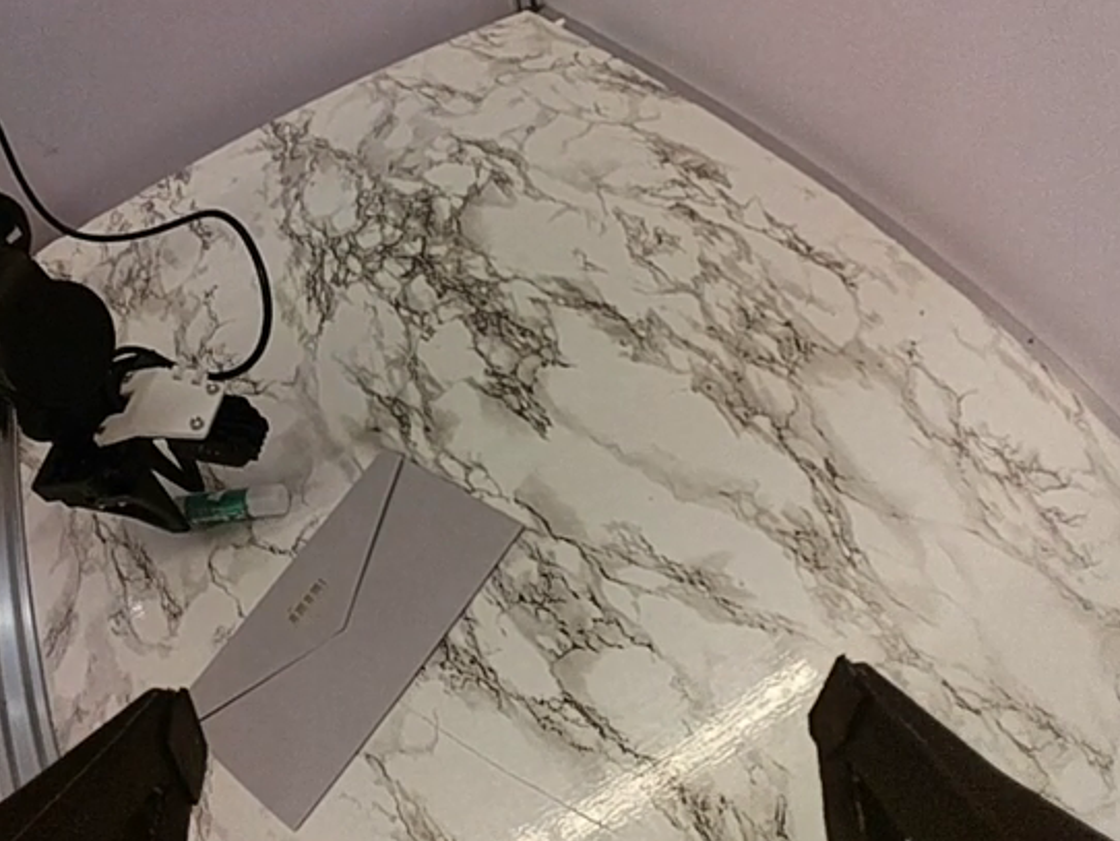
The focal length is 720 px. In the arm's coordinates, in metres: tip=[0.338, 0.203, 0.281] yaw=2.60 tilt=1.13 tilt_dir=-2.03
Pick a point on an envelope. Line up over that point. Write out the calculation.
Envelope: at (331, 647)
Going straight down, the gripper lands at: (582, 820)
Error right in the picture ≈ -0.137 m
Error up in the picture ≈ 0.100 m
Picture right, in the arm's axes = (cos(yaw), sin(yaw)) = (cos(2.60), sin(2.60)) = (-0.857, 0.516)
Picture up, in the arm's axes = (-sin(yaw), cos(yaw)) = (-0.516, -0.857)
Move = error right · picture right + error up · picture up = -0.137 · (-0.857, 0.516) + 0.100 · (-0.516, -0.857) = (0.066, -0.156) m
New position = tip + move = (0.338, 0.203) + (0.066, -0.156) = (0.404, 0.047) m
Distance to move = √(0.066² + (-0.156)²) = 0.169 m
Lined up to begin with (within 0.02 m)? 0.169 ≥ 0.02, so no
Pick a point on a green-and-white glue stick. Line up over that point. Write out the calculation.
Green-and-white glue stick: at (253, 503)
Going straight down, the gripper lands at: (582, 820)
Error right in the picture ≈ -0.204 m
Error up in the picture ≈ 0.200 m
Picture right, in the arm's axes = (cos(yaw), sin(yaw)) = (cos(2.60), sin(2.60)) = (-0.857, 0.516)
Picture up, in the arm's axes = (-sin(yaw), cos(yaw)) = (-0.516, -0.857)
Move = error right · picture right + error up · picture up = -0.204 · (-0.857, 0.516) + 0.200 · (-0.516, -0.857) = (0.072, -0.277) m
New position = tip + move = (0.338, 0.203) + (0.072, -0.277) = (0.410, -0.074) m
Distance to move = √(0.072² + (-0.277)²) = 0.286 m
Lined up to begin with (within 0.02 m)? 0.286 ≥ 0.02, so no
